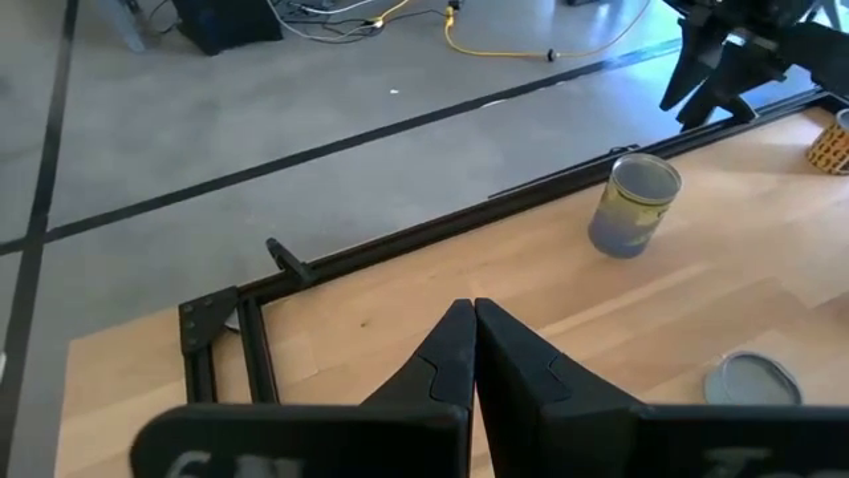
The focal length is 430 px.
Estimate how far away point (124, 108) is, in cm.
217.7
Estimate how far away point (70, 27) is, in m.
2.714
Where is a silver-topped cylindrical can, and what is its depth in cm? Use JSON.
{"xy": [644, 183], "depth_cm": 44.7}
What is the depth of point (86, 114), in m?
2.155
